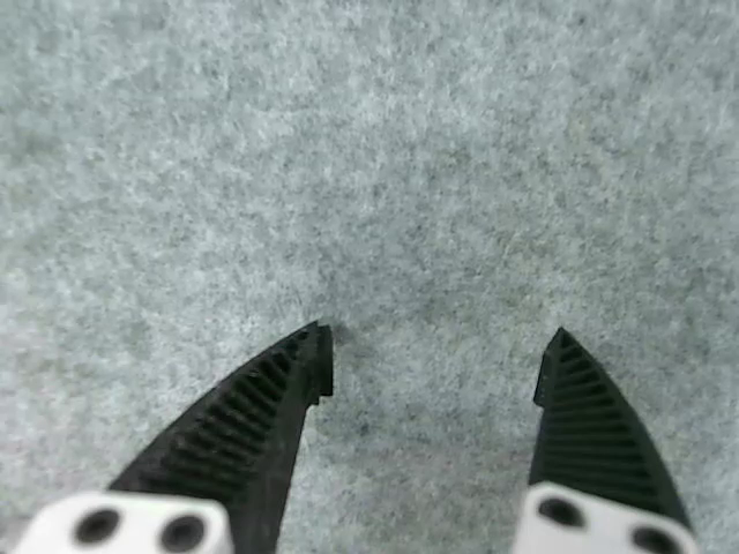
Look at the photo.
* **more distant of the point at (94, 162) / the point at (661, 410):** point at (661, 410)
* **sensor-to-point at (312, 132) distance (cm):** 11.2
* **the point at (83, 261) camera distance (cm):** 11.5
* **viewer distance to the point at (684, 70) (cm):** 11.6
* **the point at (104, 157) distance to camera (cm):** 11.0
